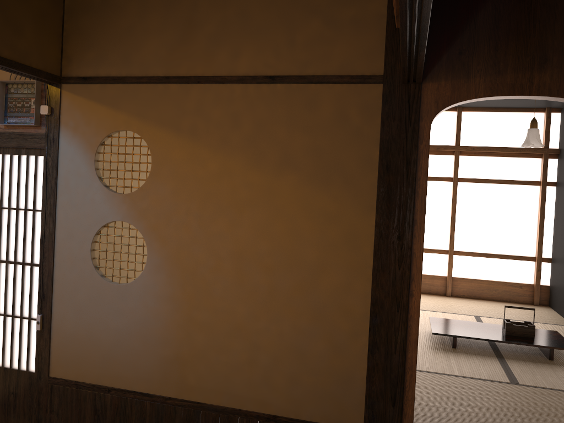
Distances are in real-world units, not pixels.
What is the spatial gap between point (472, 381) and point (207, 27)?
124 inches

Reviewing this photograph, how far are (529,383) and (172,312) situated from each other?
2.72m

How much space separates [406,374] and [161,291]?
1579 mm

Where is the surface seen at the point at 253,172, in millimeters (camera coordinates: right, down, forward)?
(-177, -154, 2981)

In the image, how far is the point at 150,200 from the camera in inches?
124

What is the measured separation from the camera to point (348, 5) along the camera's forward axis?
2830mm

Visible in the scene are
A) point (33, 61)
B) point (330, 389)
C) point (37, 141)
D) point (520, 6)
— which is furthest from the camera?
point (37, 141)

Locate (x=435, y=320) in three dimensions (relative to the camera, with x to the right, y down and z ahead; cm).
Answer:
(155, 124, 491)

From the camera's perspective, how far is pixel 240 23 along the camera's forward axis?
2.99 meters

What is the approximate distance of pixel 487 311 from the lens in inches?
234

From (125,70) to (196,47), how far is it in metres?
0.52

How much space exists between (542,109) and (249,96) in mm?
5021

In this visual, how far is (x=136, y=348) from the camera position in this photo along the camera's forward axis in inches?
126

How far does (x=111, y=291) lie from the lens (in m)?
3.23

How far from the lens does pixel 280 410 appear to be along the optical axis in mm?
2951

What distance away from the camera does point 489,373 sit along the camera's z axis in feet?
12.6

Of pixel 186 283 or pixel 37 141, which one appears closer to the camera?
pixel 186 283

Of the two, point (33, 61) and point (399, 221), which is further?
point (33, 61)

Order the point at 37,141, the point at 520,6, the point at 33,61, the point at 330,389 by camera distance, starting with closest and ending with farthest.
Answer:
the point at 520,6
the point at 330,389
the point at 33,61
the point at 37,141

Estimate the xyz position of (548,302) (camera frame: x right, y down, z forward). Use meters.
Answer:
(3.50, 1.38, 6.42)

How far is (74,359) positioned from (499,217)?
943 centimetres

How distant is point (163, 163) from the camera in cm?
313

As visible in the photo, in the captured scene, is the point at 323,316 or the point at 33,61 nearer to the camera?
the point at 323,316
